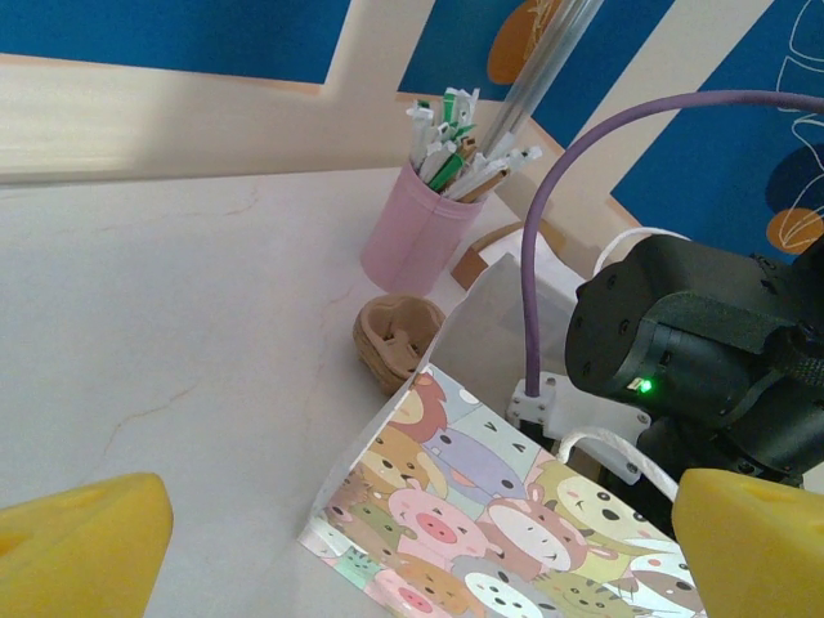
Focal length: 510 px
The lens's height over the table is 16.7 inches.
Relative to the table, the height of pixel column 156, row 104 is 3.4 inches.
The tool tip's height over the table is 13.5 inches.
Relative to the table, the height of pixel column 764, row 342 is 13.6 inches.
